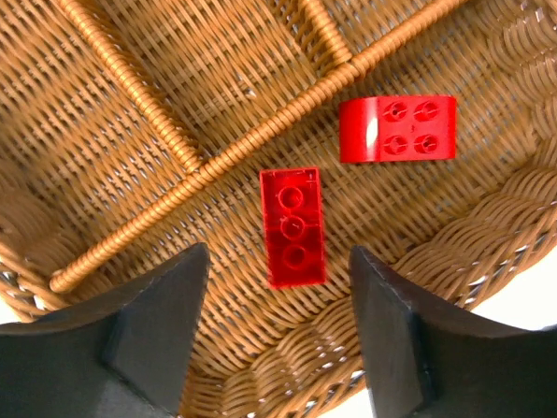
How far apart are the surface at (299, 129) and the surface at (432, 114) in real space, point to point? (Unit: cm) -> About 7 cm.
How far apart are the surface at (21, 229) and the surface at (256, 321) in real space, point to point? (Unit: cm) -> About 13 cm.
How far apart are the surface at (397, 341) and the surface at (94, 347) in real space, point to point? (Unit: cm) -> About 6 cm.
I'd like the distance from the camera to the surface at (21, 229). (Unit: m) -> About 0.18 m.
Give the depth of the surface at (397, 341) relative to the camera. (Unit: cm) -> I'd say 8 cm.
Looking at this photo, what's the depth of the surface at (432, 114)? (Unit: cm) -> Depth: 18 cm.
